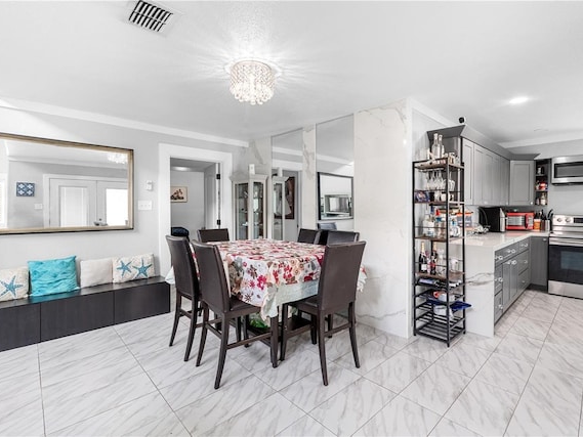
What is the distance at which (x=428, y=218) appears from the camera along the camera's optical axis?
9.88ft

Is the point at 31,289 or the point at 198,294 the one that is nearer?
the point at 198,294

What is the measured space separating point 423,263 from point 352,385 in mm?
1377

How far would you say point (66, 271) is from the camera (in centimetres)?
332

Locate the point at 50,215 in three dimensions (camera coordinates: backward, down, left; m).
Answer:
(-3.38, -0.03, 2.52)

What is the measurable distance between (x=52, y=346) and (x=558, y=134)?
6.60 meters

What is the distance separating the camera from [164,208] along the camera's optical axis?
4117mm

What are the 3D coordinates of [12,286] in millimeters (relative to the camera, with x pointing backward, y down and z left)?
(-3020, 629, 2587)

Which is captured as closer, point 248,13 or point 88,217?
point 248,13

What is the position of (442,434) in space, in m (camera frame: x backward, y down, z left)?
(-1.65, 1.17, -0.82)

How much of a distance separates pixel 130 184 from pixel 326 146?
240 centimetres

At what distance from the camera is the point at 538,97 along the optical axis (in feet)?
9.48

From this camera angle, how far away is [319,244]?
325cm

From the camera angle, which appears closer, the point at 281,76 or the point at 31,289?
the point at 281,76

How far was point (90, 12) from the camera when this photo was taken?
1.75 metres

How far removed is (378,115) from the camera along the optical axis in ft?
10.2

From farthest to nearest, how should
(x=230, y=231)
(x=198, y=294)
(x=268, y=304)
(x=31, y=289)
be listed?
1. (x=230, y=231)
2. (x=31, y=289)
3. (x=198, y=294)
4. (x=268, y=304)

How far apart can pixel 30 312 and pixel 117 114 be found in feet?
7.09

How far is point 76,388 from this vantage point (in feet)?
7.17

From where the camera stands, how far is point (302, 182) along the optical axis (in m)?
4.06

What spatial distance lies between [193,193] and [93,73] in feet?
16.4

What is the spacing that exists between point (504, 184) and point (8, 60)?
565 cm

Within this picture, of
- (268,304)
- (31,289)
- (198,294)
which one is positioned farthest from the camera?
(31,289)
